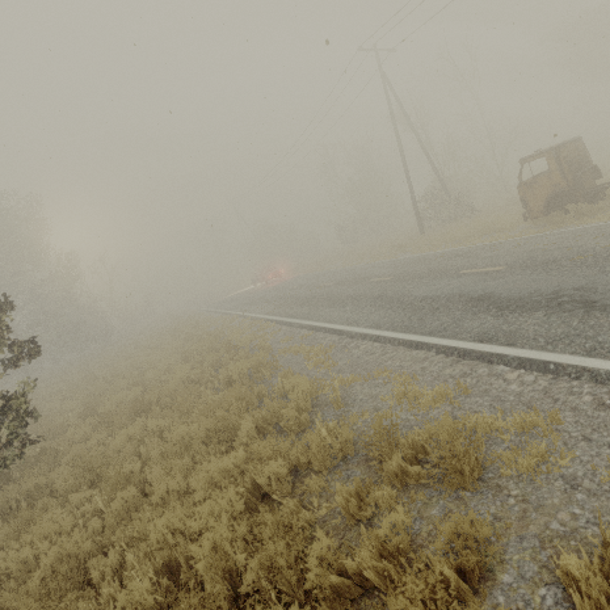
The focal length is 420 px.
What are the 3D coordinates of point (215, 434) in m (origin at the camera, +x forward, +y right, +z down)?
(7.69, -1.63, 2.28)

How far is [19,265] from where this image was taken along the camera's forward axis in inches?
1165

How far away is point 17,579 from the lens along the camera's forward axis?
553 centimetres

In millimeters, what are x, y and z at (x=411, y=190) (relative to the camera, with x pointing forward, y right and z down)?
(24999, 6226, -6878)

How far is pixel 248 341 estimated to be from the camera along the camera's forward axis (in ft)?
45.7

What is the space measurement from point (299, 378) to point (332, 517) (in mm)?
3367

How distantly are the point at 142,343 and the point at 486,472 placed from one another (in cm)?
2672

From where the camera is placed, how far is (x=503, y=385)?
5.97m

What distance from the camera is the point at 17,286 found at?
1107 inches

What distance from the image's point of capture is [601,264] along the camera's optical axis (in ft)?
27.2

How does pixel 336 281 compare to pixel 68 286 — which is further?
pixel 68 286

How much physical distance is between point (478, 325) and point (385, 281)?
7.55 meters

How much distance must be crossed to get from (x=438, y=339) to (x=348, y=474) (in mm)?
3624

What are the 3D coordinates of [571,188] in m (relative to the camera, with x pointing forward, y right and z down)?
(14.41, 8.76, -3.95)

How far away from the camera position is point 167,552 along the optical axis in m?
4.89

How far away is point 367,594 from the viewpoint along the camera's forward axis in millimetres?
3743

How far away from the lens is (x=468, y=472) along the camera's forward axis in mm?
4322

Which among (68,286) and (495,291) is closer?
(495,291)

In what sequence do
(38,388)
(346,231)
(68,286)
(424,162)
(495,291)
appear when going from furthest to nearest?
(424,162)
(346,231)
(68,286)
(38,388)
(495,291)

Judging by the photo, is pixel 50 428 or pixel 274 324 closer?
pixel 50 428

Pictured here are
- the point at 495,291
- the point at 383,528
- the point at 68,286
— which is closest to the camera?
the point at 383,528
